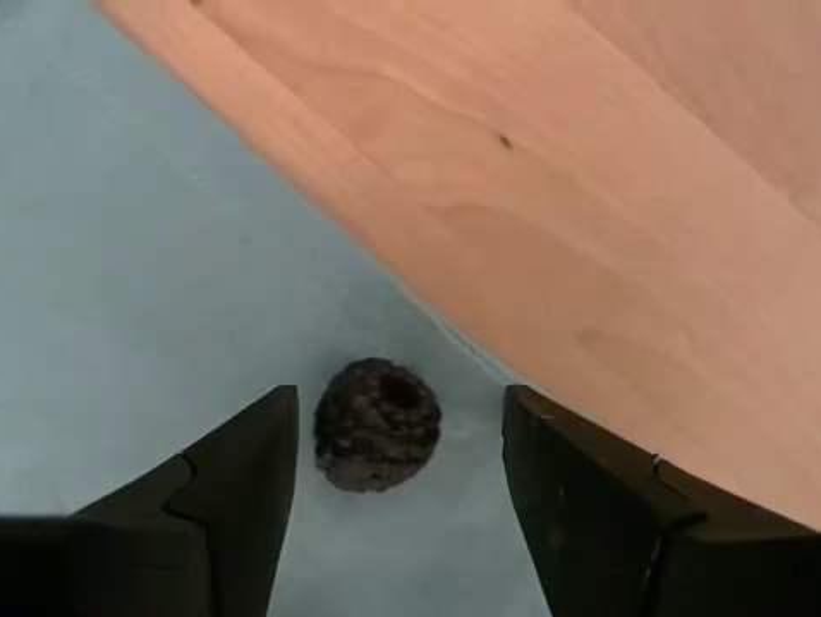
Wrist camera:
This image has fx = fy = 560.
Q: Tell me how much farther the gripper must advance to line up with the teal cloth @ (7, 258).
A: 0.018m
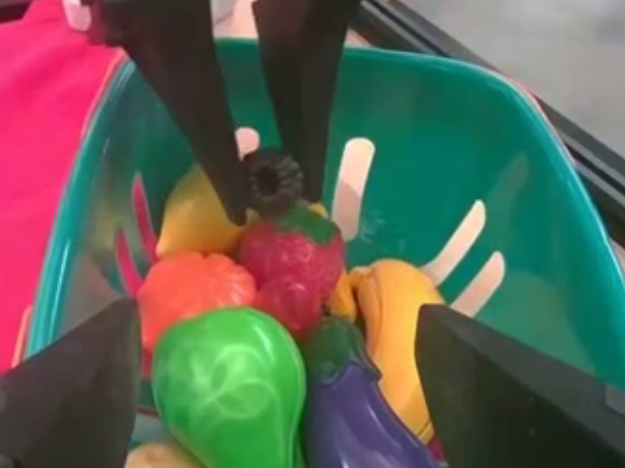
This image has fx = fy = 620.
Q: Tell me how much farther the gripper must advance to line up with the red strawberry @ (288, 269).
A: 0.129m
